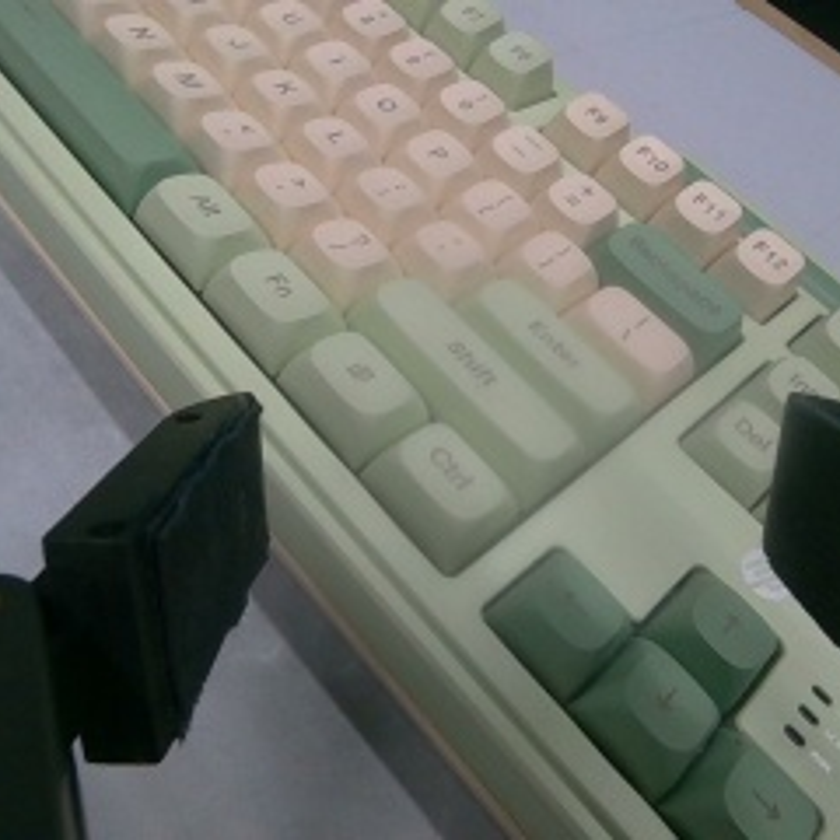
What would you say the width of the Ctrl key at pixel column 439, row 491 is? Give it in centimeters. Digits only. 2.2
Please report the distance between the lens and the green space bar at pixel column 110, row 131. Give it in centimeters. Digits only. 15.1
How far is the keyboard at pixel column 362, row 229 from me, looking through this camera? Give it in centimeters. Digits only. 15.3
